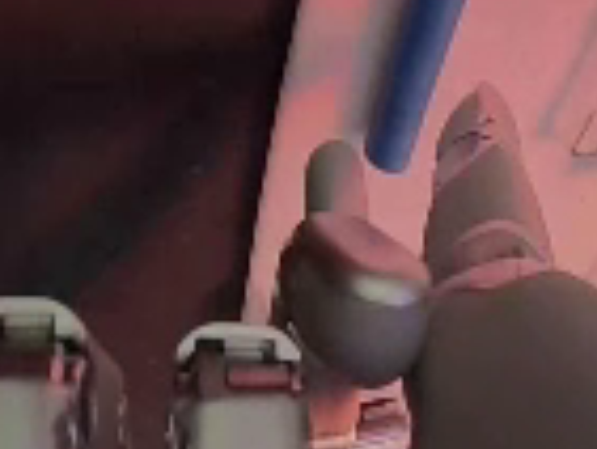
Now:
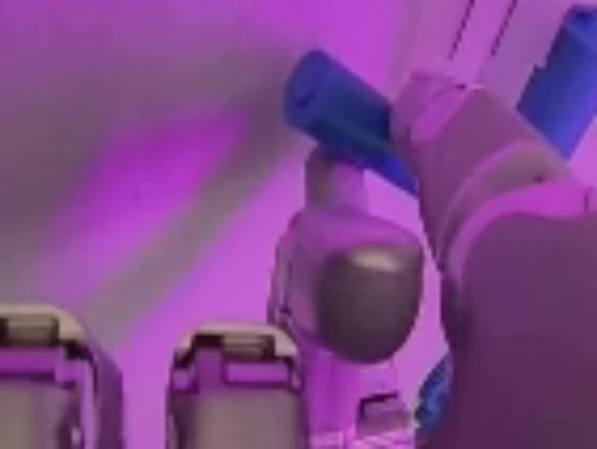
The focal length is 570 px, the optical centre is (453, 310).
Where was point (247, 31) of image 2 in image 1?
out of view
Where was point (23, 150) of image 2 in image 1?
[341, 24]
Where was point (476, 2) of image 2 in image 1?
out of view
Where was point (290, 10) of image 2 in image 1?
out of view
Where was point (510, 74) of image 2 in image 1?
out of view
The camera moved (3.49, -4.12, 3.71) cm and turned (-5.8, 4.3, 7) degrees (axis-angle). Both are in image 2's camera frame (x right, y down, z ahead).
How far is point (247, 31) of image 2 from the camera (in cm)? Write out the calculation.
Match in image 1: out of view, so can't triangulate
Estimated depth ~ 10.7 cm
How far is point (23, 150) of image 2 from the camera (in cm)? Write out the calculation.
Match in image 1: (341, 24)
Lens distortion: too large to triangulate
Estimated depth ~ 8.6 cm
